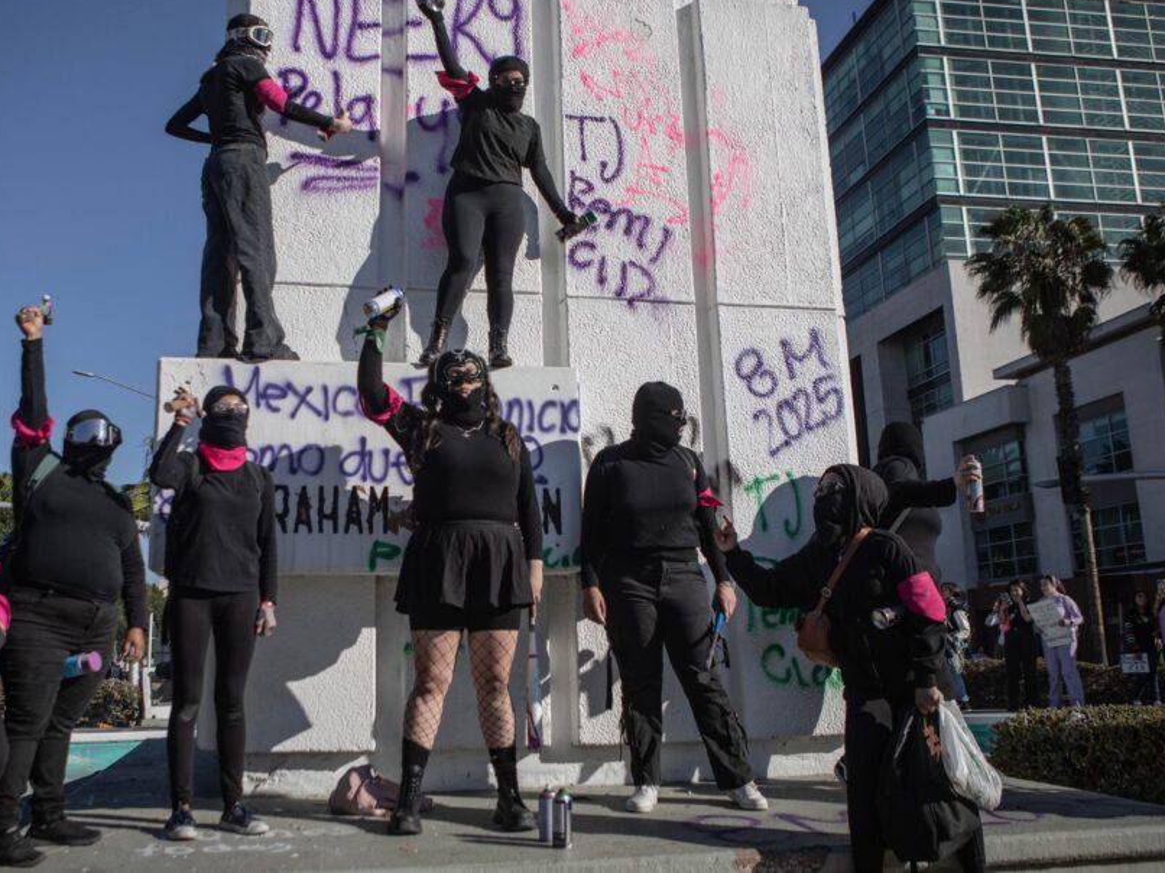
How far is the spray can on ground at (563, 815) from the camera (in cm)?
434.8
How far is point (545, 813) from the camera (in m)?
4.414
